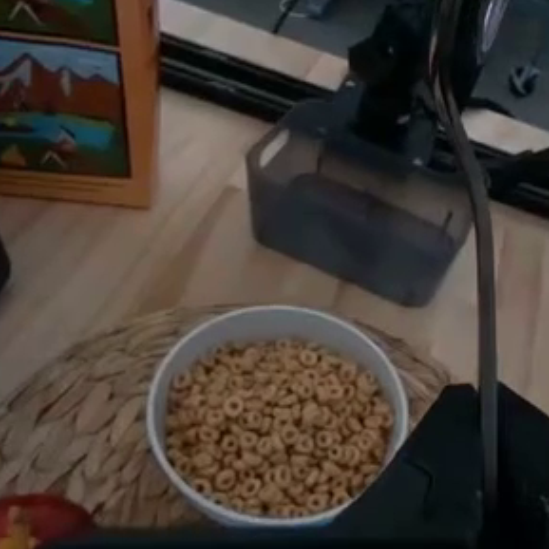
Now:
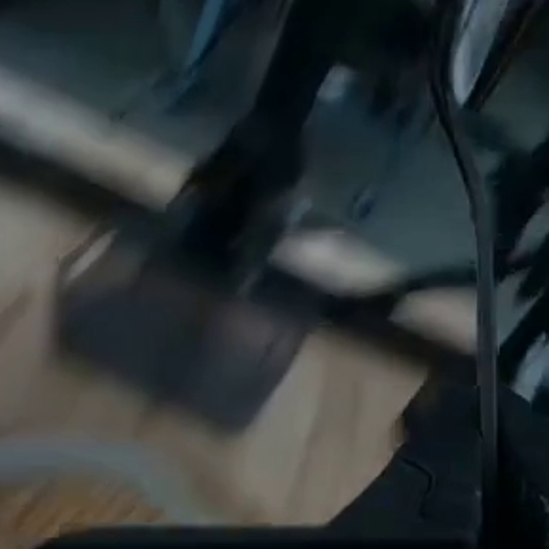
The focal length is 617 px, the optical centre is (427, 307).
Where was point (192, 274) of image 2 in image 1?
[364, 162]
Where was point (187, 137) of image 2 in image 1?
[341, 42]
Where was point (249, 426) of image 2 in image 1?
[431, 301]
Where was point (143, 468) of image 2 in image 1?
[343, 334]
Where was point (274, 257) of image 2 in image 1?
[439, 139]
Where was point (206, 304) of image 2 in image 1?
[379, 190]
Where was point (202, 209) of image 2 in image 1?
[366, 97]
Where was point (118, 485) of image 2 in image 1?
[324, 349]
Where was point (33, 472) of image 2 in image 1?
[254, 339]
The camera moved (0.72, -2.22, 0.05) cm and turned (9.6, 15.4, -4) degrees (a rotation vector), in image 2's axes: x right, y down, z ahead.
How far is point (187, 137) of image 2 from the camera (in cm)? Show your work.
Same point in image 1: (341, 42)
Lens distortion: small
With the camera's turn undone = (341, 42) rotated by (-9.6, -15.4, 4) degrees = (187, 132)
Parallax in y = 132 - 137 = -5 px, too small to triangulate
Estimated depth ≈ 254.8 cm
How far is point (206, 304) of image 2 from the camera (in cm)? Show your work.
Same point in image 1: (379, 190)
Lens distortion: small
With the camera's turn undone = (379, 190) rotated by (-9.6, -15.4, 4) degrees = (212, 282)
Parallax in y = 282 - 304 = -22 px
Pixels from centre = 282 - 307 = -25 px
Depth = (focal length × move down - pixels from centre × move ahead) / parallax = (617 × (-2.22) - (-25) × 0.05) / (-22) = (-1369.74 - (-1.25)) / (-22) = -1368.49 / (-22) = 62.2 cm
